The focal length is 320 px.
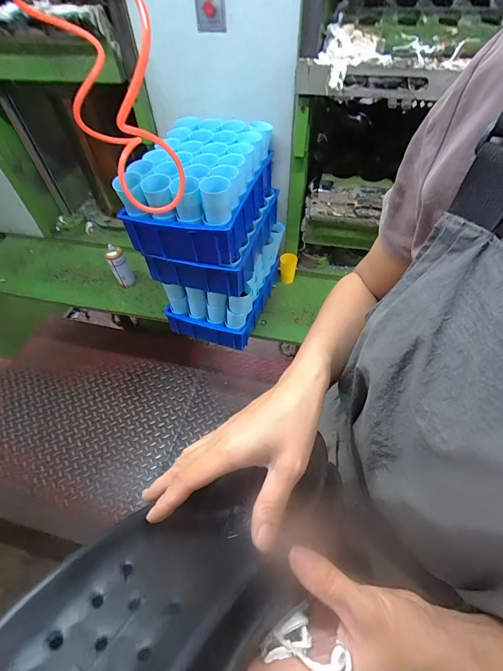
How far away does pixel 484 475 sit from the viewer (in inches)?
7.09

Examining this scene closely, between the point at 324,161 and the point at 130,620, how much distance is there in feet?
3.968

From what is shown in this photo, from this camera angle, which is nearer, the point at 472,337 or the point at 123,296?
the point at 472,337

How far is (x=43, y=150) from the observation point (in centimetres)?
108.4

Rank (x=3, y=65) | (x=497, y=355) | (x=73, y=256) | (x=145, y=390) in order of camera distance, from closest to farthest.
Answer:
(x=497, y=355) → (x=3, y=65) → (x=73, y=256) → (x=145, y=390)

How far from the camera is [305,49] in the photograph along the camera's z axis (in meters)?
0.695

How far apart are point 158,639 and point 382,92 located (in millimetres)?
943

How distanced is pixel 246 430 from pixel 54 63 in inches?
44.04

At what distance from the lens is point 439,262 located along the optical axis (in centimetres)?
20.9

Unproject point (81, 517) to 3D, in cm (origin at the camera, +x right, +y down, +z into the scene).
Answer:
(-58.9, 62.7, 111.1)

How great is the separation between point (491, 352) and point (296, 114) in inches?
32.30

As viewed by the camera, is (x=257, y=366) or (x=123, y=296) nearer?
(x=123, y=296)

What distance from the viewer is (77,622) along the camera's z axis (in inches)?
7.49

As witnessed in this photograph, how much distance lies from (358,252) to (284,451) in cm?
107.8

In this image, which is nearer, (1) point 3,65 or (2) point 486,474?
(2) point 486,474

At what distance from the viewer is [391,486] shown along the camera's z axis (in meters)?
0.260

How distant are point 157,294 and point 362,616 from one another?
1082 millimetres

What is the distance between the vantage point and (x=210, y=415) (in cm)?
132.3

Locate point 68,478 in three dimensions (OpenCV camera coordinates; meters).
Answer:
(-0.667, 0.520, 1.169)

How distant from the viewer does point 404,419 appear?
23.1 cm

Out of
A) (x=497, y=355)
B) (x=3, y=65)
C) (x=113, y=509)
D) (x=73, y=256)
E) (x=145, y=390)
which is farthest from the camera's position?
(x=145, y=390)

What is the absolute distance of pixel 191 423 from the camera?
1.309 metres

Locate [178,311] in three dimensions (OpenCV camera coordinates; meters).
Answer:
(-0.220, -0.074, 0.970)
